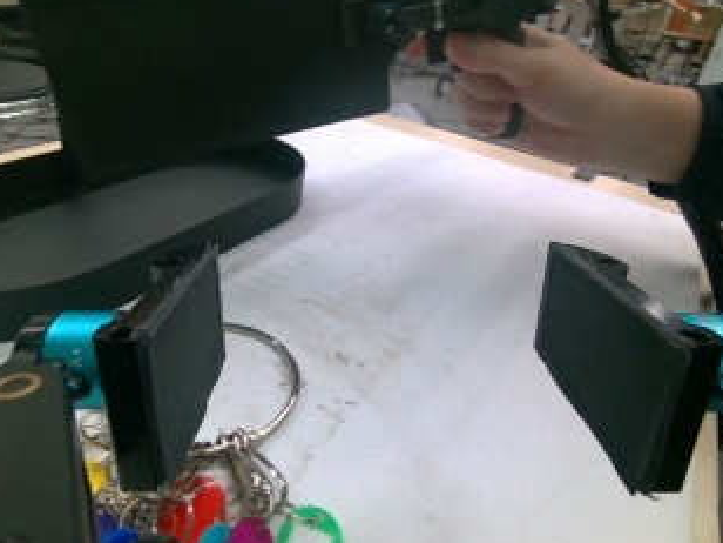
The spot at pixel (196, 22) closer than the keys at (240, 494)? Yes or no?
No

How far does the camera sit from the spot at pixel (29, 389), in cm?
6.5 centimeters

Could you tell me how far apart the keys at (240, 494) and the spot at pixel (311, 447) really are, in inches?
1.5 inches

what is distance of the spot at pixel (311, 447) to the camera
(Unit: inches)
8.4 inches

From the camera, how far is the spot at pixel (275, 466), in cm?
20.3 centimeters

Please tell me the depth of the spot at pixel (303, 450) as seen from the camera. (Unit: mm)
213 millimeters

